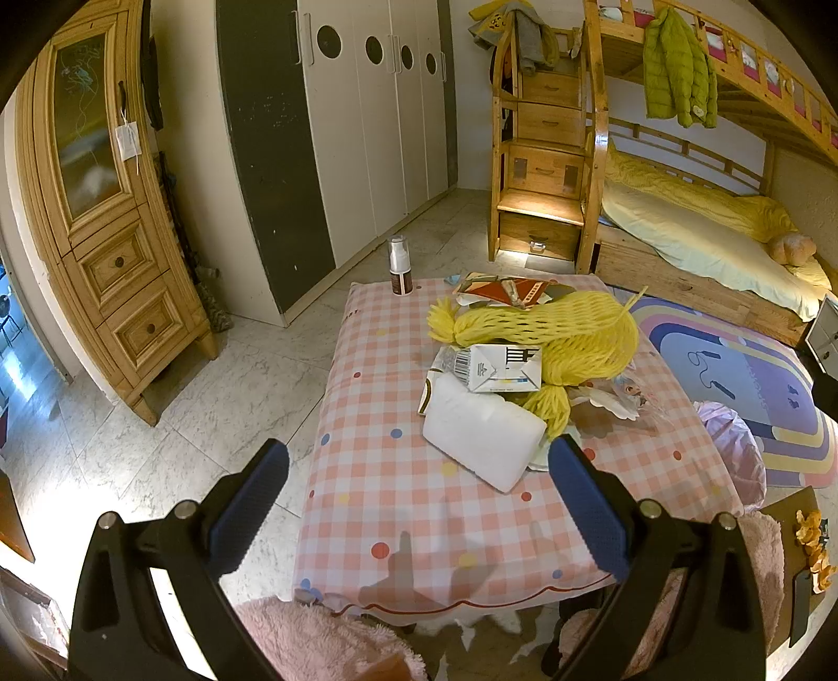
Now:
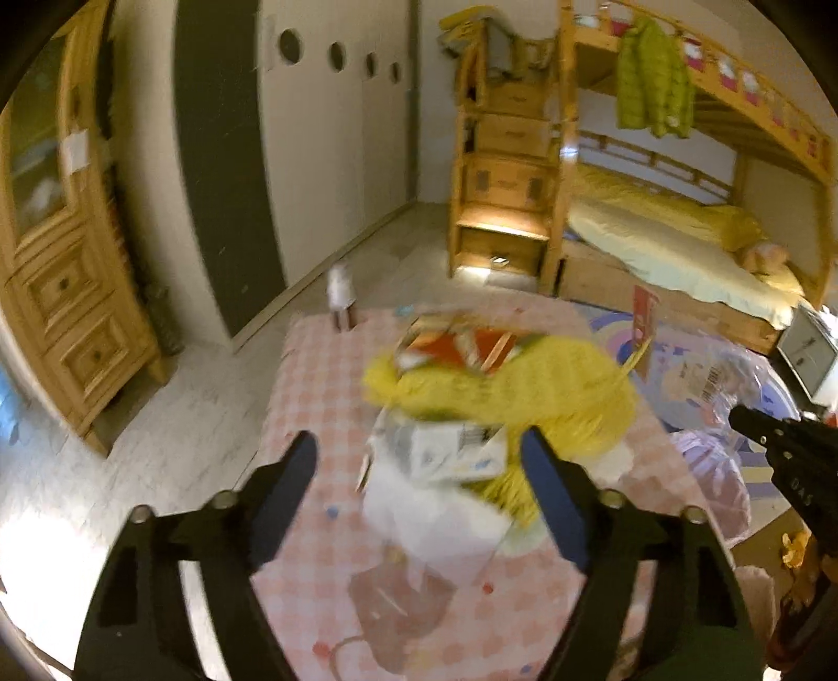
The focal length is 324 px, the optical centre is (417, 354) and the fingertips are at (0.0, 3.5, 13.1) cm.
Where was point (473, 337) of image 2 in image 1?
[513, 284]
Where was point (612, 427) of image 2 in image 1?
[621, 357]
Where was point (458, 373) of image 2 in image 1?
[503, 310]
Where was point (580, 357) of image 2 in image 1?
[597, 301]
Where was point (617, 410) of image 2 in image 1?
[625, 341]
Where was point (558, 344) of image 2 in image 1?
[580, 295]
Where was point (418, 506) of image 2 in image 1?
[473, 408]
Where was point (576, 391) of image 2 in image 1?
[592, 321]
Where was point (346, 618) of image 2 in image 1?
[404, 522]
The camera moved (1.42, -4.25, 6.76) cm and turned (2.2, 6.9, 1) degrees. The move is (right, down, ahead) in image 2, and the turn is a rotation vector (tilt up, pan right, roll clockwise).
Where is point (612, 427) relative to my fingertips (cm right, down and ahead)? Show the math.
Same point in image 1: (621, 357)
Lens distortion: too large to triangulate
Depth by eye ≈ 17.9 cm
Right of the camera ≈ 12.6 cm
Down from the camera ≈ 4.7 cm
Offset = (right, down, depth) − fingertips = (12.6, 4.7, 17.9) − (0.0, 3.5, 13.1) = (12.6, 1.2, 4.8) cm
Between the fingers? no
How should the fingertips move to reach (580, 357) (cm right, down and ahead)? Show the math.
Same point in image 1: (597, 301)
Lens distortion: too large to triangulate
Depth by eye ≈ 20.9 cm
Right of the camera ≈ 11.5 cm
Down from the camera ≈ 0.2 cm
Offset = (right, down, depth) − fingertips = (11.5, 0.2, 20.9) − (0.0, 3.5, 13.1) = (11.5, -3.3, 7.8) cm
Between the fingers? no
